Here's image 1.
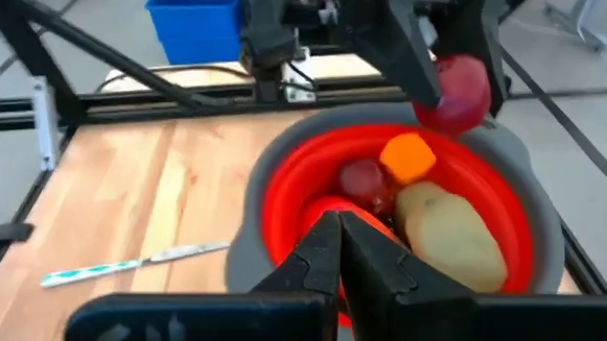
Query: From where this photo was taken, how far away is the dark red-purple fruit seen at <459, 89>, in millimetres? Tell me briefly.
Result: The dark red-purple fruit seen at <459, 89> sits about 183 mm away.
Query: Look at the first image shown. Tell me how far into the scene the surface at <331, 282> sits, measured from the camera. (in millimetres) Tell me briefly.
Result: Close to 62 mm.
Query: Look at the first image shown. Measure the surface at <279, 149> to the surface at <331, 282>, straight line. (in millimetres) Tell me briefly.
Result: Close to 203 mm.
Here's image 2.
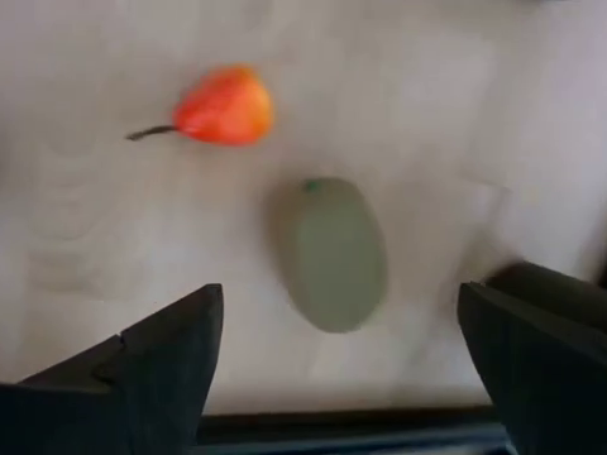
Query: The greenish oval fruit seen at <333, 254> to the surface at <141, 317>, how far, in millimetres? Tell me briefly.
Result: 96 mm or so.
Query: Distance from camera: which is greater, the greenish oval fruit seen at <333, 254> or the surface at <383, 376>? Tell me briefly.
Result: Farther: the surface at <383, 376>
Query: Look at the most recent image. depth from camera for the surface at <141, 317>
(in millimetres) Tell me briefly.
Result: Roughly 189 mm.
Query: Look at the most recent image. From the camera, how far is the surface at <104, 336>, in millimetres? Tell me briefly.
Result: Depth: 185 mm.
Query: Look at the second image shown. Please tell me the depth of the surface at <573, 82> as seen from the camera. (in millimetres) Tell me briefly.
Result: That's 230 mm.
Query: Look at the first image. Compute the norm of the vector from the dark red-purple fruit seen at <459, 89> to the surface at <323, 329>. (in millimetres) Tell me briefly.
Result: Around 180 mm, point to point.
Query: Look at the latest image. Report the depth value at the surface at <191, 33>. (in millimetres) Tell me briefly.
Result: Looks like 157 mm.
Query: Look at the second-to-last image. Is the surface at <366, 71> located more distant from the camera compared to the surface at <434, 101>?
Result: Yes
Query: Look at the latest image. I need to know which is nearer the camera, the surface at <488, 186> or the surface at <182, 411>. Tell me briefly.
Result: The surface at <182, 411>, I think.
